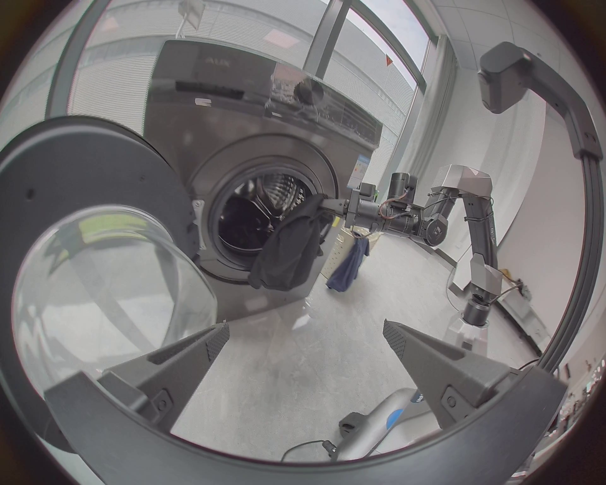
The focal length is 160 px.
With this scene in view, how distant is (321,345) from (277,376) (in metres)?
0.24

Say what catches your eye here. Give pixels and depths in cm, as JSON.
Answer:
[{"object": "washing machine", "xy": [253, 120], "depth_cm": 25.7}, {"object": "dark garment", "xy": [287, 246], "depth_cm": 37.4}, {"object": "floor", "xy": [354, 297], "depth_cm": 94.9}]

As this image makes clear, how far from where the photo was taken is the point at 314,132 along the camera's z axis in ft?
1.09

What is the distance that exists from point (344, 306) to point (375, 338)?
23.9 centimetres

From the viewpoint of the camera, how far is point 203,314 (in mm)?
236

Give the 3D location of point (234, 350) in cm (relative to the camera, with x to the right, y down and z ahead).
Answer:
(-25.9, 41.0, 52.3)

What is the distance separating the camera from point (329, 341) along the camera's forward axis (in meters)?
0.67

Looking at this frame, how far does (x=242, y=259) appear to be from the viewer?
483mm

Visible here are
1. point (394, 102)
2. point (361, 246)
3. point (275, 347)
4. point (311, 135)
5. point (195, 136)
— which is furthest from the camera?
point (394, 102)

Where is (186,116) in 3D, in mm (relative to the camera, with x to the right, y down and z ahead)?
(-194, -210, 194)

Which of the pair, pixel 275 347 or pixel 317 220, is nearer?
pixel 317 220

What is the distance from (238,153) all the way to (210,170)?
6.3 centimetres

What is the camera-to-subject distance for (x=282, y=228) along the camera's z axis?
373 mm

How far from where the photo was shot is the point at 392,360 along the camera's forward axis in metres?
0.63

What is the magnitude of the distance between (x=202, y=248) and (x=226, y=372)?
44.9 centimetres

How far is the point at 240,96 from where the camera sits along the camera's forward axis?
21.6 cm

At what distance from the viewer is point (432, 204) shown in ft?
0.96
